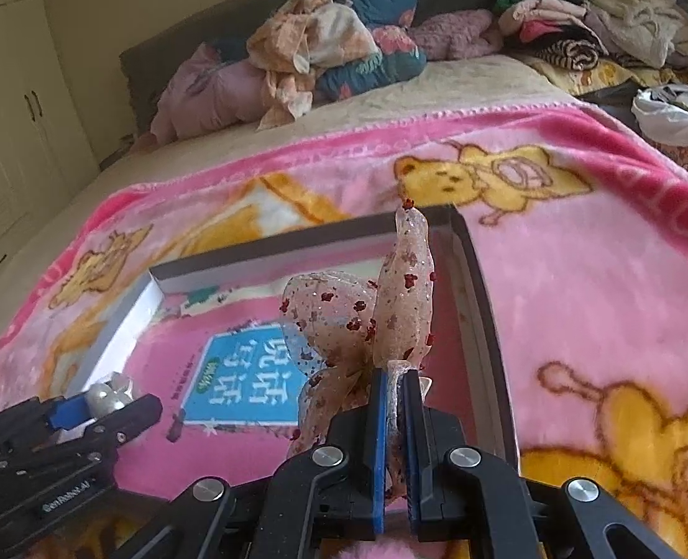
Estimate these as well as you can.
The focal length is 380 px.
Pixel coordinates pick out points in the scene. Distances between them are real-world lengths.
[request] If I drew a straight line from the spot at pixel (x=463, y=113) to the spot at pixel (x=470, y=145), how long would it be?
[reply] Approximately 0.163 meters
[request] How far away from the viewer does the spot at pixel (x=321, y=330) sit?
[reply] Approximately 0.144 meters
[request] Depth check: which is nearer the camera, the spot at pixel (x=470, y=145) or the spot at pixel (x=463, y=113)?
[reply] The spot at pixel (x=470, y=145)
[request] Camera-to-spot at pixel (x=410, y=190) range?
[reply] Approximately 0.402 meters
[request] camera to the spot at pixel (x=261, y=135) longer than camera to the spot at pixel (x=605, y=295)?
[reply] Yes
[request] Is the separation between the spot at pixel (x=237, y=139) and the camera under 1.6 meters?
[reply] Yes
[request] What's the spatial distance between the spot at pixel (x=410, y=190) and the spot at pixel (x=261, y=135)?
[reply] Approximately 0.662 meters
